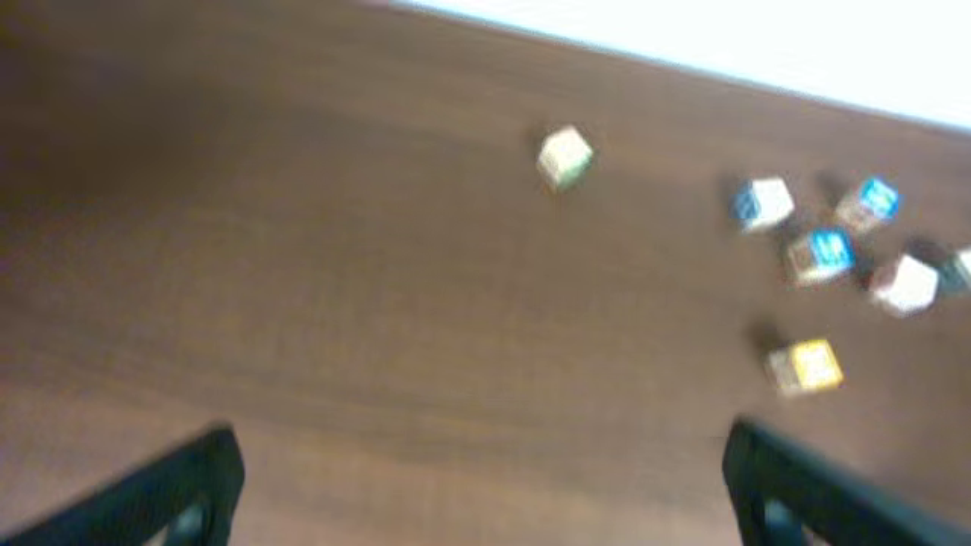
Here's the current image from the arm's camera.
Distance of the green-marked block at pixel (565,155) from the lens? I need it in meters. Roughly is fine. 0.41 m.
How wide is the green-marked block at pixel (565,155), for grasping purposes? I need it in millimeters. 48 mm.
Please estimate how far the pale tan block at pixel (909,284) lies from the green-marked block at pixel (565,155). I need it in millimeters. 306 mm.
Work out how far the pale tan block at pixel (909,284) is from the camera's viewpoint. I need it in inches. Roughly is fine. 16 in.
